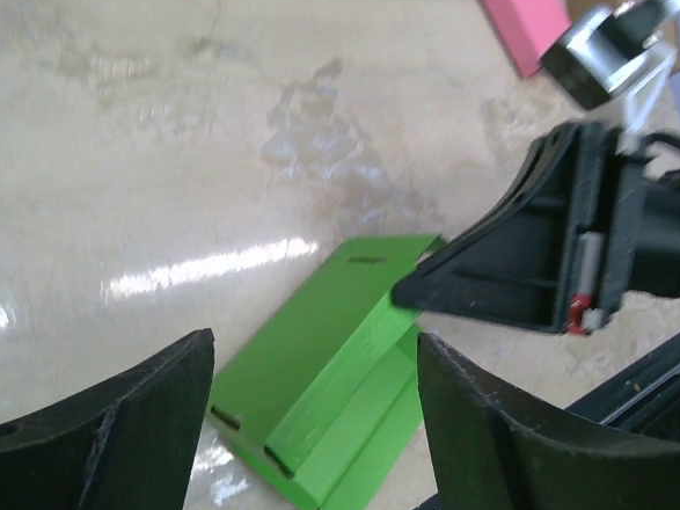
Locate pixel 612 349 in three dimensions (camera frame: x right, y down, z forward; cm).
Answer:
(27.3, 9.5, 44.7)

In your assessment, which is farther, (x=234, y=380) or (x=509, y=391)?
(x=234, y=380)

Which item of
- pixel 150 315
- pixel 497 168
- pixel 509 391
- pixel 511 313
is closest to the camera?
pixel 509 391

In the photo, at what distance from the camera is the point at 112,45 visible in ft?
0.924

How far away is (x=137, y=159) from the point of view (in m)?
0.274

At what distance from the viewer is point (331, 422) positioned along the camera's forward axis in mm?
211

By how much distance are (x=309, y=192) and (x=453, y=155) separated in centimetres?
14.9

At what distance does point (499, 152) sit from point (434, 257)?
24.3cm

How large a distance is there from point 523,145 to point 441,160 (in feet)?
0.367

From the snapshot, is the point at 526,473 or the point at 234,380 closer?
the point at 526,473

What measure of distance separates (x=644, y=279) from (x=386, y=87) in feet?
0.816

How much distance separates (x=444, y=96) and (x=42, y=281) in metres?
0.344

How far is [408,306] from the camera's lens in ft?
0.778

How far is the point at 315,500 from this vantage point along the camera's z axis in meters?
0.266

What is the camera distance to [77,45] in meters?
0.272

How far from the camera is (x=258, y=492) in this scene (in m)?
0.265

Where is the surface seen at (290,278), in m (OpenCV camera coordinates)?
(-0.033, 0.016, 0.303)

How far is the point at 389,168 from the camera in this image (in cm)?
36.3

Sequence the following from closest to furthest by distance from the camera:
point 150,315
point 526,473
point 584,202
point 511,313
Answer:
1. point 526,473
2. point 584,202
3. point 511,313
4. point 150,315

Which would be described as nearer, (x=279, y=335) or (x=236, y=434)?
(x=236, y=434)

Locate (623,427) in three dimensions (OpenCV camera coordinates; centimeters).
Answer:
(27.1, 16.4, 42.4)

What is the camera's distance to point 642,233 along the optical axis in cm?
20.5

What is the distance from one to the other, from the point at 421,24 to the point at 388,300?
0.975 ft
